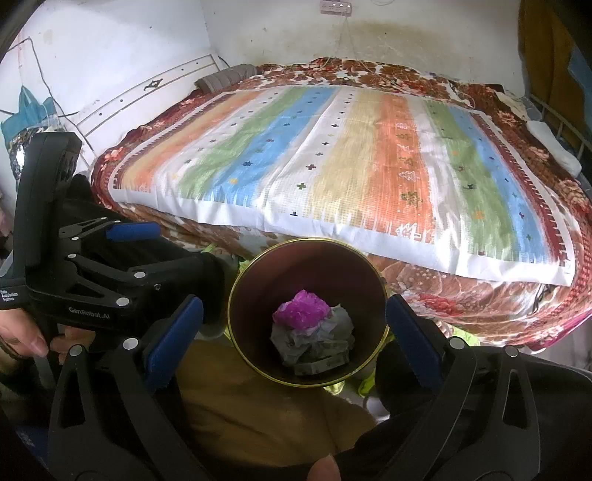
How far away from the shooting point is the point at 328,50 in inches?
41.38

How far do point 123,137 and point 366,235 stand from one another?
119.1 cm

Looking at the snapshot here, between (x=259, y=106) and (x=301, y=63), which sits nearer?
(x=259, y=106)

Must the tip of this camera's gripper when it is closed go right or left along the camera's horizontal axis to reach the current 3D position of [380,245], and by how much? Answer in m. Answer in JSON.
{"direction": "right", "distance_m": 0.140}

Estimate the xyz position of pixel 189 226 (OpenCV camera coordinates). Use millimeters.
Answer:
(-271, -20, 549)

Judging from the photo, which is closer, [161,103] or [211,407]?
[211,407]

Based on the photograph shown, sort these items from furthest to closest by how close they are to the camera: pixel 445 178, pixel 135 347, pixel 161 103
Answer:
pixel 161 103
pixel 445 178
pixel 135 347

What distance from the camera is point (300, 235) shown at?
0.404m

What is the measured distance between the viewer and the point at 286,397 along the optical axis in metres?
0.289

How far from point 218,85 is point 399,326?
1513 millimetres

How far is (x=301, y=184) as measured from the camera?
0.404 m

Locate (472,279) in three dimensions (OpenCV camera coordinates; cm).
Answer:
(30.3, 7.7, 29.3)

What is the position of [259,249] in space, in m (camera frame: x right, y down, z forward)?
(-0.073, 0.032, 0.482)

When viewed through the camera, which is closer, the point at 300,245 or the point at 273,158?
the point at 300,245

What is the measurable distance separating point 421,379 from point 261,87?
4.268 feet

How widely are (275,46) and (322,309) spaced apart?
1.574m

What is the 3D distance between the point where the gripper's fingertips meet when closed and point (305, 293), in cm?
38.1

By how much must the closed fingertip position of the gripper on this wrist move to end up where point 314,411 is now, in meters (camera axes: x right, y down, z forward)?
(0.030, 0.232, 0.138)

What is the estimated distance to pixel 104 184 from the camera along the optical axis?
0.631 m

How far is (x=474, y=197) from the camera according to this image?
0.340 metres

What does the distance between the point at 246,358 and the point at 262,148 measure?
0.451 metres

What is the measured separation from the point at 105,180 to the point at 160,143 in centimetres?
26.9

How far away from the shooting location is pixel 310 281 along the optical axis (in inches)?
19.07

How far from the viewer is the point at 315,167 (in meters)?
0.432

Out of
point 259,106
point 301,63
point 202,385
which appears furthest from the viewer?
point 301,63

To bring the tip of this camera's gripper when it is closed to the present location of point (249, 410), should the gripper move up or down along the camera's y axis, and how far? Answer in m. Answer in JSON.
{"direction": "down", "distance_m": 0.230}

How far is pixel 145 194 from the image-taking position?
540 millimetres
